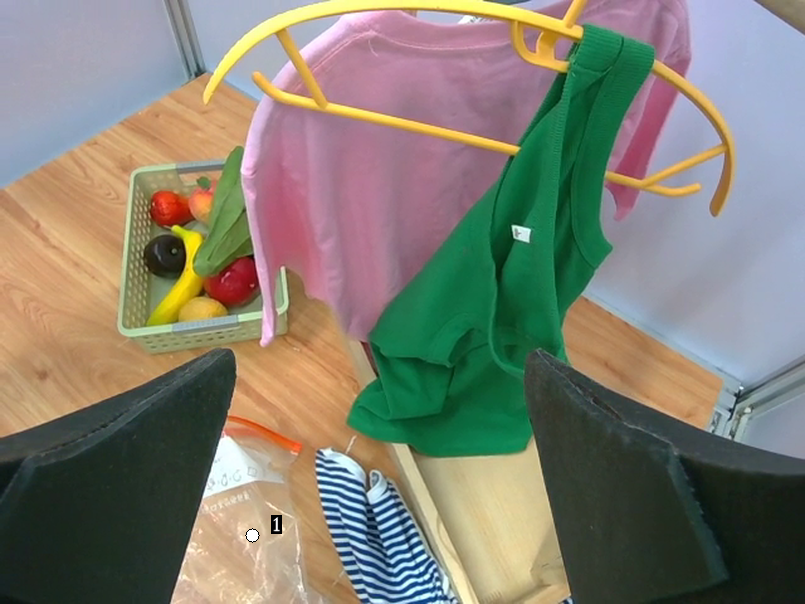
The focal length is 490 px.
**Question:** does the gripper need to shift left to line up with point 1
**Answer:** yes

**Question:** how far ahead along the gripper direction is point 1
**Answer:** about 5.5 cm

